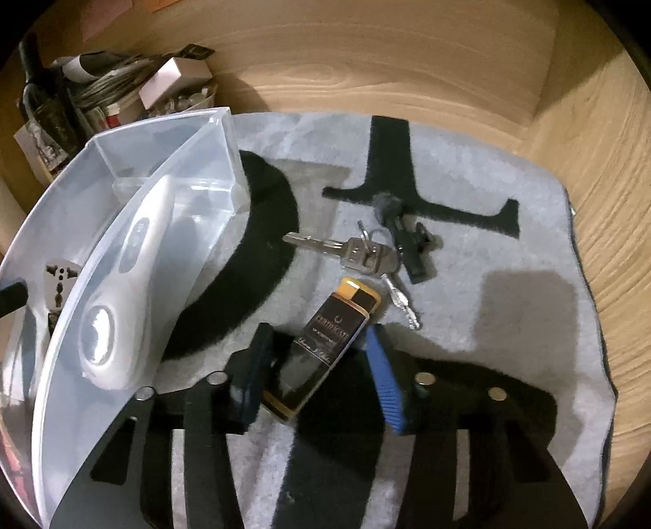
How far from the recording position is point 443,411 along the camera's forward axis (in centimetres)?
5.9

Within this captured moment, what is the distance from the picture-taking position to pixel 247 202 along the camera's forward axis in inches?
7.00

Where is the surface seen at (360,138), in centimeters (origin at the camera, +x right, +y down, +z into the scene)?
(4.1, -12.6, 21.7)

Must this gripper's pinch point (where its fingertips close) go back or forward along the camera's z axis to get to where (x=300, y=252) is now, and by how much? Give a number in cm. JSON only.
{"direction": "forward", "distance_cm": 2.5}

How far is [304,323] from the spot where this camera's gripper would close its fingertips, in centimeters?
1.2

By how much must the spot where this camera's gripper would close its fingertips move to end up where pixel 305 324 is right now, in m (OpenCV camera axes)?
(-0.008, -0.008, 0.000)

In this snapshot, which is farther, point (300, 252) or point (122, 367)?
point (300, 252)

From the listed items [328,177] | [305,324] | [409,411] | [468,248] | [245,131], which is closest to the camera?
[409,411]

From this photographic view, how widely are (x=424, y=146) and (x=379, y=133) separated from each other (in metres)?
0.047

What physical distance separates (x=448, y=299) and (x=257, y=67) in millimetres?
333

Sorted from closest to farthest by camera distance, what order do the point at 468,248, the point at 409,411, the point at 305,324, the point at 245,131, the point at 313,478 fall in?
the point at 409,411 < the point at 313,478 < the point at 305,324 < the point at 468,248 < the point at 245,131

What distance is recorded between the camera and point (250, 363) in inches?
3.36

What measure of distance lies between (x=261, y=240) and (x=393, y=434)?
5.37 inches

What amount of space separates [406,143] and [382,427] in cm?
23.4

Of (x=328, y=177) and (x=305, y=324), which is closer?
(x=305, y=324)

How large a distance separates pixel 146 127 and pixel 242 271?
132mm

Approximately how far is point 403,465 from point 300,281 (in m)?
0.114

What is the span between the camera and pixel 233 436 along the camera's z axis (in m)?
0.097

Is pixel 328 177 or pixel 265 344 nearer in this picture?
pixel 265 344

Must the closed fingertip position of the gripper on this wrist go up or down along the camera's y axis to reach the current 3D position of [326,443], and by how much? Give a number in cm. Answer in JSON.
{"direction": "down", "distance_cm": 4.4}

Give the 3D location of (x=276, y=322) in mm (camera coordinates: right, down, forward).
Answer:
(-22, 28, 130)

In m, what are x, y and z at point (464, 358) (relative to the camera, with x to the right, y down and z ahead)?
(0.079, 0.048, 0.113)

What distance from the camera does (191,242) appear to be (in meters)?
0.160

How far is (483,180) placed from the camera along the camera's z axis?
7.33 inches

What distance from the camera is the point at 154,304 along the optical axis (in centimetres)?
12.4

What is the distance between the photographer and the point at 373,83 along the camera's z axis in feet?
0.778

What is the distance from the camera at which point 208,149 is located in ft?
0.449
